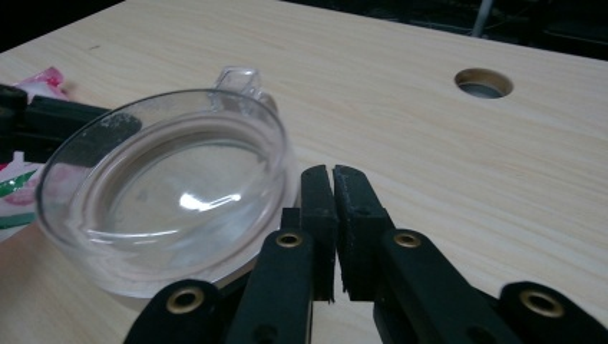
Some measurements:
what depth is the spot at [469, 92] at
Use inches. Roughly 11.5 in.
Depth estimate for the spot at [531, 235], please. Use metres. I'd say 0.185 m.
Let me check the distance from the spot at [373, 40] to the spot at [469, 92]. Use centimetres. It comes to 12.4 cm.
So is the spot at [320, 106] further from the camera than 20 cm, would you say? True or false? True
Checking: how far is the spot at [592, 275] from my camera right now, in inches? Close to 6.6 in.
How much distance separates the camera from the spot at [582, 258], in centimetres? Roughly 17.4 cm.
